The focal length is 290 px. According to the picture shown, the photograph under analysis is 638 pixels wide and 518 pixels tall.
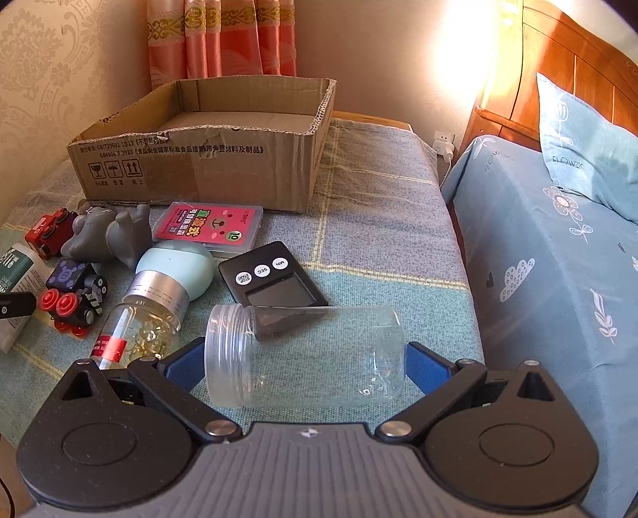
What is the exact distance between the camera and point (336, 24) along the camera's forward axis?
2.524ft

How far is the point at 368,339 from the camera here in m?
0.134

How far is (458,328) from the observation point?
0.189 metres

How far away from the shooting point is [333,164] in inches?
12.73

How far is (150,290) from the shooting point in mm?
151

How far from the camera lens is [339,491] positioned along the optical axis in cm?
4.0

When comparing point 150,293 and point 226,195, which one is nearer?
point 150,293

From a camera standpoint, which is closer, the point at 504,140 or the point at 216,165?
the point at 216,165

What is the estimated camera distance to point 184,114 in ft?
1.311

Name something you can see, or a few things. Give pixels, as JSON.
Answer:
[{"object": "clear jar", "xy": [307, 354]}]

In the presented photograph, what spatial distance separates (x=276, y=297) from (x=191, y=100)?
0.396 m

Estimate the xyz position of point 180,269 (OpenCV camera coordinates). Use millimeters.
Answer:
(-84, -2, 183)

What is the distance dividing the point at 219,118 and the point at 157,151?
21.8 cm

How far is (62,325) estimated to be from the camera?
0.539ft

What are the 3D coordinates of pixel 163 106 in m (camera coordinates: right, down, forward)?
(-0.217, -0.250, 0.355)

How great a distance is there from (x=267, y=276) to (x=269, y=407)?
0.091 m

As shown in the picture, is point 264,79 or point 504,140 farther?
point 504,140

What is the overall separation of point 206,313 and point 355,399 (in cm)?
11.1
